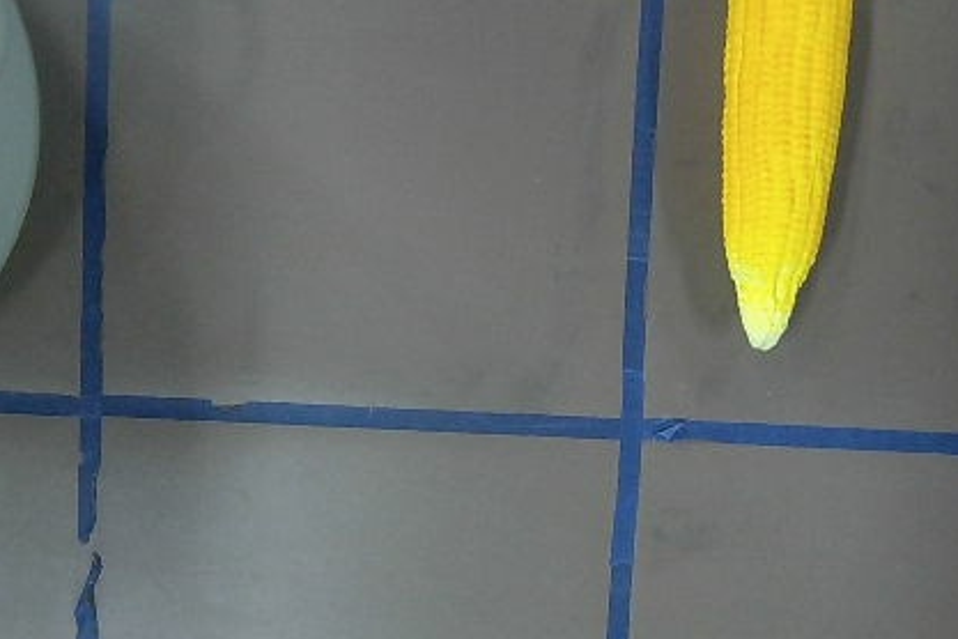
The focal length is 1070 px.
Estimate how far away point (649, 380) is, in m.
0.478
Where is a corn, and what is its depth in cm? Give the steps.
Position in the image: (789, 26)
Edges: (724, 111), (838, 118)
Size in pixels = √((838 − 724)² + (118 − 111)²) = 114 px
Physical size ≈ 4.6 cm
Distance = focal length × physical size / size in pixels = 1070 × 4.6 / 114 = 43.2 cm
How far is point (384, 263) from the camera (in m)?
0.473
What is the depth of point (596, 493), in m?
0.483
